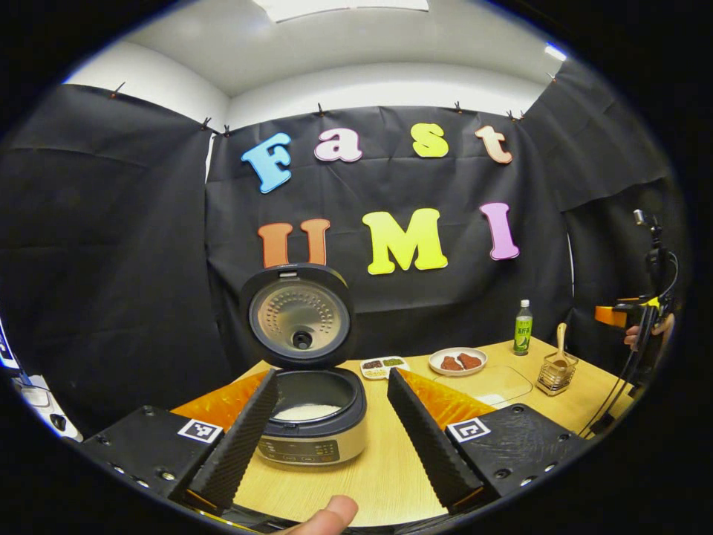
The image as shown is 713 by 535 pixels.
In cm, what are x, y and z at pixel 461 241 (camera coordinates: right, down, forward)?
(42.8, -11.7, 89.5)

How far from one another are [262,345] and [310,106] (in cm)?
141.0

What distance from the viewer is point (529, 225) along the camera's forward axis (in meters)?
0.85

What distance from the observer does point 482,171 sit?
893 millimetres

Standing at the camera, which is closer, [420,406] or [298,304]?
[420,406]

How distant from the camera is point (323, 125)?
95.3 cm

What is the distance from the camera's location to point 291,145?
95.1 centimetres

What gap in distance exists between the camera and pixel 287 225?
36.79 inches

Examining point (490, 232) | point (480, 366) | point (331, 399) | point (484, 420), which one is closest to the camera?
point (484, 420)

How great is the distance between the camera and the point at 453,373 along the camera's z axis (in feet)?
1.82

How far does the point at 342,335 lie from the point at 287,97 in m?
1.65

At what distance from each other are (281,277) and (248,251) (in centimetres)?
62.9

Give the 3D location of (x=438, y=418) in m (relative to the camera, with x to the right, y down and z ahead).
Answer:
(0.039, 0.077, 0.083)

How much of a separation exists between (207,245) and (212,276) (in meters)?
0.17

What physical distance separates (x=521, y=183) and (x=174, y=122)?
1650 millimetres

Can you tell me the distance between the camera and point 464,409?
8.7 centimetres

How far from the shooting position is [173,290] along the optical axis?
2.361 ft

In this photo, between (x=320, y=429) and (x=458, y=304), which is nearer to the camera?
(x=320, y=429)

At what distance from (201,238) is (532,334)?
61.05 inches

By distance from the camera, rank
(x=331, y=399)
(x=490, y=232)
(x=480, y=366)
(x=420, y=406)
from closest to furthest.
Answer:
(x=420, y=406)
(x=331, y=399)
(x=480, y=366)
(x=490, y=232)

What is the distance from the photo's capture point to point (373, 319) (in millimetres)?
892

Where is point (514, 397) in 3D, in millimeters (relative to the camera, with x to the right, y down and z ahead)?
(370, 333, 376)

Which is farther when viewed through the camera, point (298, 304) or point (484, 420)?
point (298, 304)
